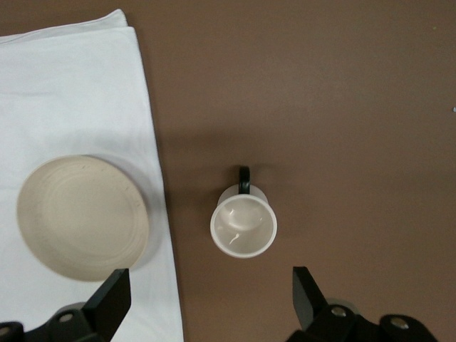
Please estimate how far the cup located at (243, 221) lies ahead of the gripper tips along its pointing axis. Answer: Roughly 11.8 in.
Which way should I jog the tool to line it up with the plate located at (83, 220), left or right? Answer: Left.
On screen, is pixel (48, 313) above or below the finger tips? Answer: Below.
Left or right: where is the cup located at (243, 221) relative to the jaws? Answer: Right.
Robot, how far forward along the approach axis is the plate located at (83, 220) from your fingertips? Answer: Roughly 12.2 in.
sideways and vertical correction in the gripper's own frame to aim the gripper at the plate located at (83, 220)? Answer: Left 9.5 in; down 2.4 in.
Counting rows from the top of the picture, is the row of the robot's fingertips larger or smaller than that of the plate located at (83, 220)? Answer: Larger.
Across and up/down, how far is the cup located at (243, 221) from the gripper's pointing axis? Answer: Right 1.4 in; down 2.3 in.
